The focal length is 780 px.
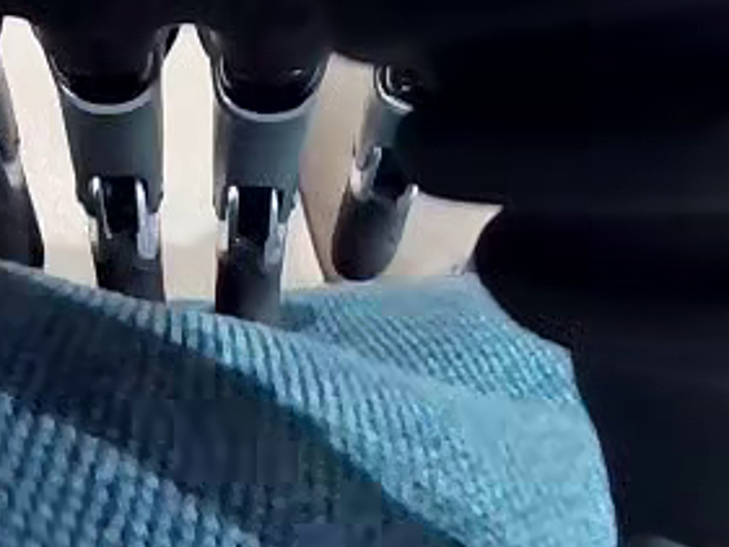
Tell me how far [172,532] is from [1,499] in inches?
0.84

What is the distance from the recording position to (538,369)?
0.146 metres

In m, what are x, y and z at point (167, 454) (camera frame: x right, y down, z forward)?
(-0.026, 0.024, 0.100)

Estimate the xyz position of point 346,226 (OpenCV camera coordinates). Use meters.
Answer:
(-0.004, -0.010, 0.174)

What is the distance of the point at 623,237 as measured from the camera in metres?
0.067

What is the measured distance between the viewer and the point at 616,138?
0.061 m

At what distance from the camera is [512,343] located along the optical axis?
153mm

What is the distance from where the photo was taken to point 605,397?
0.259 ft

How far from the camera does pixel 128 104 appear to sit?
12.8 centimetres

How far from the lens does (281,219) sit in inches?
5.97

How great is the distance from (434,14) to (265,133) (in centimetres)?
7.3

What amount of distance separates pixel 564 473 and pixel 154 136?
0.293 feet

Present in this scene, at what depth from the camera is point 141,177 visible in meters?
0.143

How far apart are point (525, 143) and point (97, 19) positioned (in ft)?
0.175

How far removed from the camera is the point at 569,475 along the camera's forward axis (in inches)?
5.00

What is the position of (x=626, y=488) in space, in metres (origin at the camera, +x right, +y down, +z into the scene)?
(0.028, 0.023, 0.085)

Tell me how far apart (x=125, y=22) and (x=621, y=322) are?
0.062m

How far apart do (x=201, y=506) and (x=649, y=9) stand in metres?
0.074
